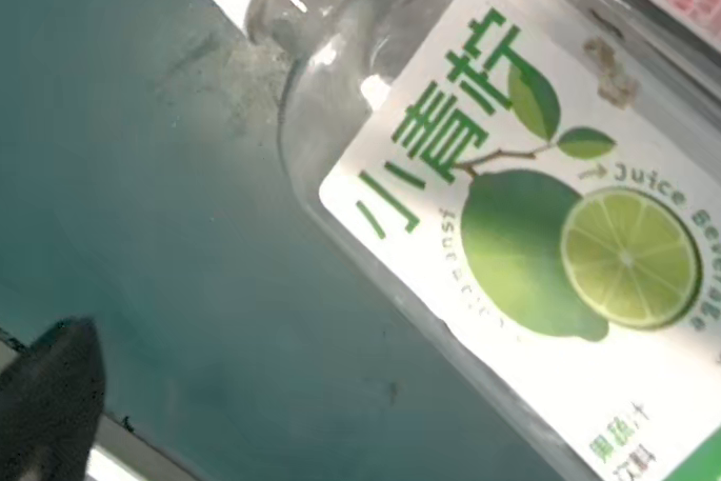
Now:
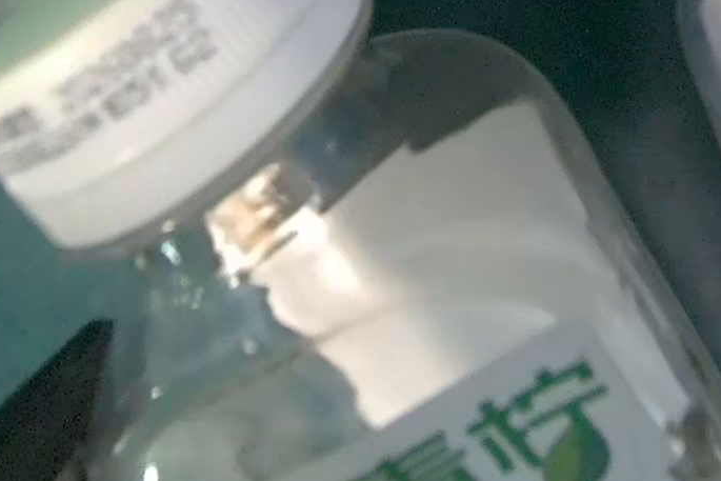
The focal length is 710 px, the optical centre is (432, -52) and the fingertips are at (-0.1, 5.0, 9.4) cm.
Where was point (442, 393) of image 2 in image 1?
[423, 53]
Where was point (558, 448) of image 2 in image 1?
[513, 86]
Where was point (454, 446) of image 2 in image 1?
[446, 92]
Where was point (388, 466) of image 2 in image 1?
[413, 113]
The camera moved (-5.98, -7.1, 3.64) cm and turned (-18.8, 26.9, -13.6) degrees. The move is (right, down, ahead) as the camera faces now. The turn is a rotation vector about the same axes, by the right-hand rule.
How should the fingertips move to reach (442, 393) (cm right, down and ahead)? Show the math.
Same point in image 1: (423, 53)
Lens distortion: small
Without the rotation = (423, 53) rotated by (18.8, -26.9, 13.6) degrees = (60, -237)
Parallax in y = -237 - 393 = -630 px
Pixels from centre = -237 - (-52) = -185 px
Depth = (focal length × move down - pixels from centre × move ahead) / parallax = (710 × (-7.1) - (-185) × 3.64) / (-630) = (-5041 - (-673.4)) / (-630) = -4367.6 / (-630) = 6.9 cm
Right of the camera ≈ 0.1 cm
Down from the camera ≈ 4.1 cm
From the fingertips = (right, down, depth) - fingertips = (0.1, 4.1, 6.9) - (-0.1, 5.0, 9.4) = (0.2, -0.9, -2.5) cm
Between the fingers? no
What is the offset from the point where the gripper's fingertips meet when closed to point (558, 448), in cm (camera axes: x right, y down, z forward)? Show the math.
Same point in image 1: (513, 86)
Lens distortion: small
Without the rotation = (513, 86) rotated by (18.8, -26.9, 13.6) degrees = (161, -176)
Parallax in y = -176 - 448 = -624 px
Pixels from centre = -176 - (-52) = -124 px
Depth = (focal length × move down - pixels from centre × move ahead) / parallax = (710 × (-7.1) - (-124) × 3.64) / (-624) = (-5041 - (-451.36)) / (-624) = -4589.64 / (-624) = 7.4 cm
Right of the camera ≈ 1.3 cm
Down from the camera ≈ 4.9 cm
From the fingertips = (right, down, depth) - fingertips = (1.3, 4.9, 7.4) - (-0.1, 5.0, 9.4) = (1.4, -0.1, -2.0) cm
Between the fingers? maybe
